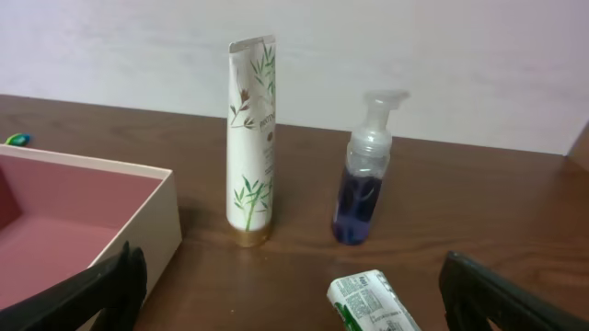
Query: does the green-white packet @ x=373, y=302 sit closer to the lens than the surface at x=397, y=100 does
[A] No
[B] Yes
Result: [B] Yes
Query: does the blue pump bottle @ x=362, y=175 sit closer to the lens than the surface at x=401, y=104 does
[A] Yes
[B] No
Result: [A] Yes
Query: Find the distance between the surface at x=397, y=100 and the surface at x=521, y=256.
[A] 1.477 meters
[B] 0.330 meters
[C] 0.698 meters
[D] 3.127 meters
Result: [B] 0.330 meters
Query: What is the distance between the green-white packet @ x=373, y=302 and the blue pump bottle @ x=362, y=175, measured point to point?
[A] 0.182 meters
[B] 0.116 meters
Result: [B] 0.116 meters
